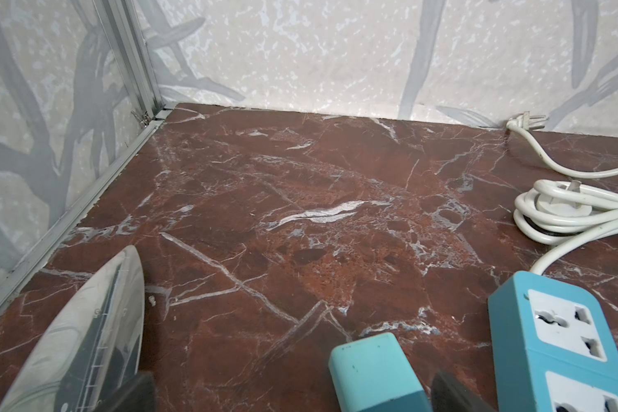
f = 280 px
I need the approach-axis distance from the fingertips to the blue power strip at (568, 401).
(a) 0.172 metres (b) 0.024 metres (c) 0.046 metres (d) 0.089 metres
(b) 0.024 metres
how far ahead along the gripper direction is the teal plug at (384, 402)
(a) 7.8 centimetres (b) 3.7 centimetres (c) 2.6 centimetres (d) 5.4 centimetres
(c) 2.6 centimetres
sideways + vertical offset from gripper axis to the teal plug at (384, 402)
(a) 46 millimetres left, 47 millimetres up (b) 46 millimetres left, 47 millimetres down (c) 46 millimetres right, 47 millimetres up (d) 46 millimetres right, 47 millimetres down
(d) 46 millimetres right, 47 millimetres down
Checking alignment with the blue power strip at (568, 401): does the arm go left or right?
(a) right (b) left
(a) right
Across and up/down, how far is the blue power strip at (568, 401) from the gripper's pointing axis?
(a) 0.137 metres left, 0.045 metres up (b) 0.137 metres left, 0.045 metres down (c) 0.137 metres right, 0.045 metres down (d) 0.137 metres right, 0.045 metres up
(c) 0.137 metres right, 0.045 metres down
